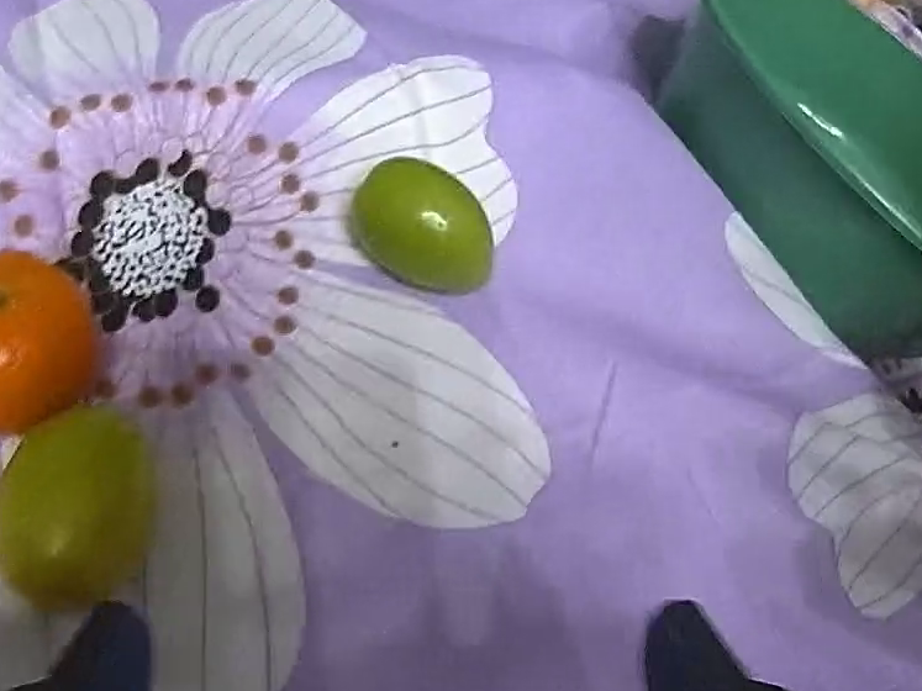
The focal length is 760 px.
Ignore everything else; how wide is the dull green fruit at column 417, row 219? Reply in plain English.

That'd be about 43 mm.

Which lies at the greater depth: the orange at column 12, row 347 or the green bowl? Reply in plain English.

That's the green bowl.

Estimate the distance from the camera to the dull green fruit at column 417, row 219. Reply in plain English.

About 207 mm.

